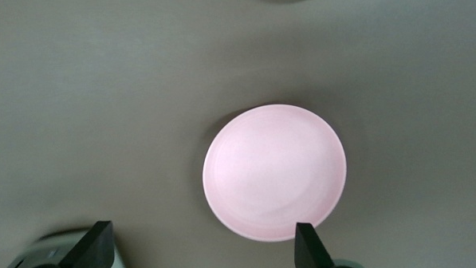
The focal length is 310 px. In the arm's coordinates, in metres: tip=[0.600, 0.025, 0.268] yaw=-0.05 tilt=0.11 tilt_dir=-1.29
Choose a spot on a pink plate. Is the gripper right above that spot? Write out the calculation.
Pink plate: pixel (275, 171)
Where the gripper would land: (208, 132)
Error right in the image ≈ 0.093 m
Error up in the image ≈ -0.060 m
Image right, in the arm's axes = (cos(yaw), sin(yaw)) = (cos(-0.05), sin(-0.05)) = (0.999, -0.050)
Image up, in the arm's axes = (-sin(yaw), cos(yaw)) = (0.050, 0.999)
Move = error right · image right + error up · image up = 0.093 · (0.999, -0.050) + (-0.060) · (0.050, 0.999) = (0.090, -0.065) m
Goal = tip + move = (0.600, 0.025) + (0.090, -0.065) = (0.690, -0.040) m
Distance to move = √(0.090² + (-0.065)²) = 0.111 m
Lined up (within 0.02 m)? 0.111 ≥ 0.02, so no
